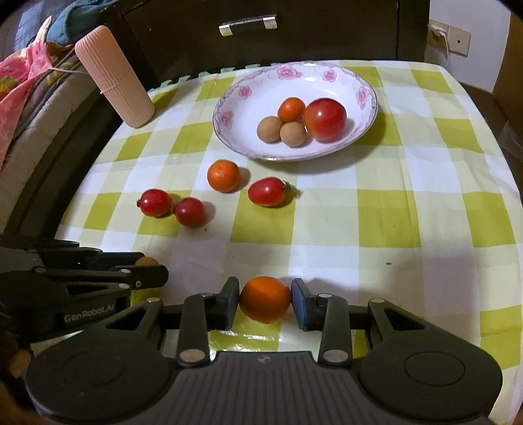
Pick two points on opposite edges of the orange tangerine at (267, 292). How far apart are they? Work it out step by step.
Physical size: about 2.7 cm
Opposite edges: (257, 321), (273, 277)
Size in pixels = sqrt((273 - 257)^2 + (321 - 277)^2) = 47 px
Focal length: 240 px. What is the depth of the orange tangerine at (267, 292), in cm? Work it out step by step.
Depth = focal length * physical size / size in pixels = 240 * 2.7 / 47 = 13.8 cm
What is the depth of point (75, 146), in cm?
31.0
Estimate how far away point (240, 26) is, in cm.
27.3
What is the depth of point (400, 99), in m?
0.24
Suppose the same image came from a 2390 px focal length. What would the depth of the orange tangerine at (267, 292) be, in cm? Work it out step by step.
Depth = focal length * physical size / size in pixels = 2390 * 2.7 / 47 = 137.3 cm
